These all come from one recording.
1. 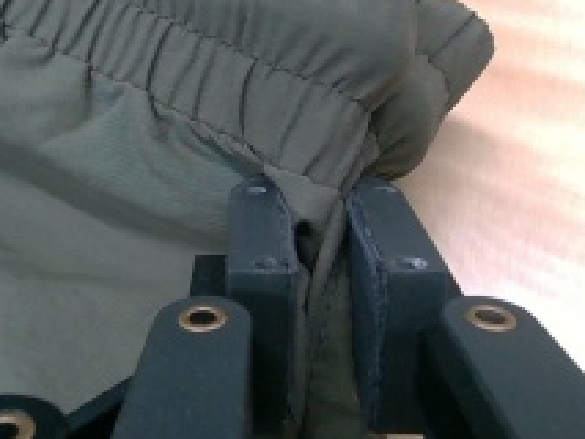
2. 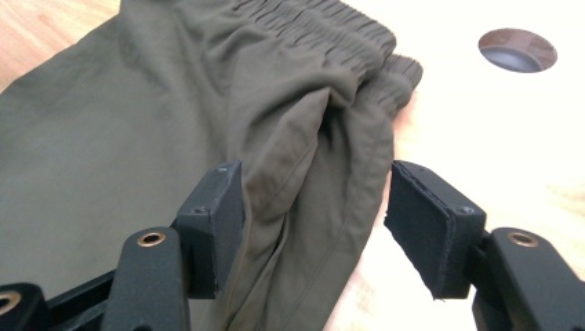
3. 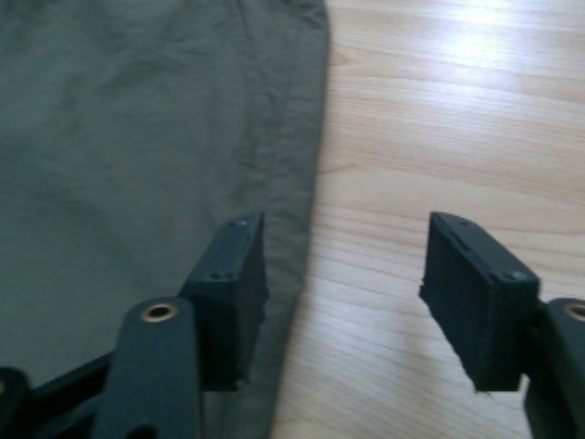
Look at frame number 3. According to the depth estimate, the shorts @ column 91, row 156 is 7.2 in from the camera.
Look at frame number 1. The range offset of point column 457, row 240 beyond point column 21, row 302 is 1.2 in.
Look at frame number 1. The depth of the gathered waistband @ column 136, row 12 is 3.8 in.
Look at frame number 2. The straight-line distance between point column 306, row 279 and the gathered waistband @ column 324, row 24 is 6.0 in.
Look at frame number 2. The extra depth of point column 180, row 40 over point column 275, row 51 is 1.3 in.
